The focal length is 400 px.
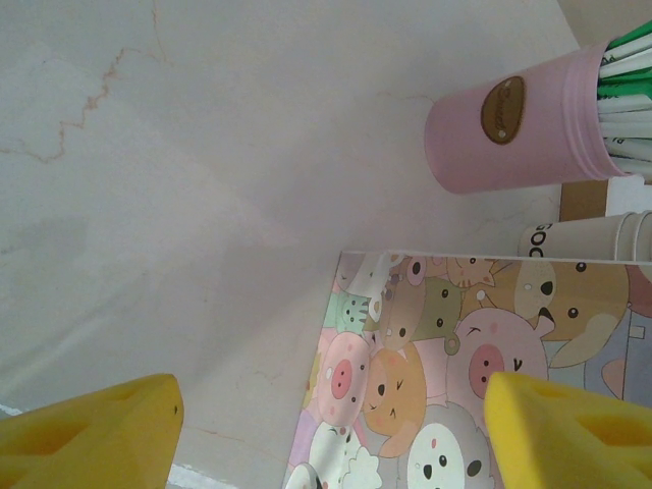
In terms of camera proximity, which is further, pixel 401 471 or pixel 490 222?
pixel 490 222

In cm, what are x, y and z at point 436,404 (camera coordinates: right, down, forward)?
(6.1, 8.9, 22.1)

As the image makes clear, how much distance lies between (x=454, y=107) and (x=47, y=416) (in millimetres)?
383

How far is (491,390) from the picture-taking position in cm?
9.1

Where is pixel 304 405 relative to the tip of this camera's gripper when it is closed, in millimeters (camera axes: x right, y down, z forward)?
(-20, 96, 229)

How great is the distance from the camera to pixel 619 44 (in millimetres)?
270

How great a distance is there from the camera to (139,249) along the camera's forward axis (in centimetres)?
25.6

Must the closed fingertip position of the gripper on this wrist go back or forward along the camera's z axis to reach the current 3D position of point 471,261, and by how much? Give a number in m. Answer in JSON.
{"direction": "forward", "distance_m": 0.137}

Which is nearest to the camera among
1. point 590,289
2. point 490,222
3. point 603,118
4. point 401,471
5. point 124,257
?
point 590,289

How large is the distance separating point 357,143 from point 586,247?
0.910 feet

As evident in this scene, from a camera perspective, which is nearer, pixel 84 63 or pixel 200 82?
pixel 84 63

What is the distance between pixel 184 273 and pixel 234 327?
54 mm

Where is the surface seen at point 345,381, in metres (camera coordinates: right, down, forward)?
(0.014, 0.101, 0.293)

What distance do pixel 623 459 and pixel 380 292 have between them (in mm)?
233

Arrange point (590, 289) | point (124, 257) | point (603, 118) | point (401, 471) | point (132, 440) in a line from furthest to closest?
point (603, 118), point (124, 257), point (401, 471), point (590, 289), point (132, 440)

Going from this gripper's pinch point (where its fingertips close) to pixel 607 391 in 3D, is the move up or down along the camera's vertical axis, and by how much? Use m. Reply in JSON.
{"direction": "down", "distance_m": 0.024}

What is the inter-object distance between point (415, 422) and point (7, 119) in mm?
284

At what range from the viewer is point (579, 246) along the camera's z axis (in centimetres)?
43.2

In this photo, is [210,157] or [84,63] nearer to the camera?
[84,63]

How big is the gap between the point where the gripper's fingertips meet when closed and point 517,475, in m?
0.041

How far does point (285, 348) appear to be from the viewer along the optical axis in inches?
12.43

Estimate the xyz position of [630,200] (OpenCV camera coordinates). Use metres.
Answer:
(0.420, -0.061, 0.548)

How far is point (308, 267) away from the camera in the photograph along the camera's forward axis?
1.070ft

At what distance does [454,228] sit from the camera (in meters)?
0.427

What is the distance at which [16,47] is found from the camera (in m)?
0.220

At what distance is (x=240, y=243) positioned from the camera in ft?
0.965

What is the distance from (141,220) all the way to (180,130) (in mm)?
66
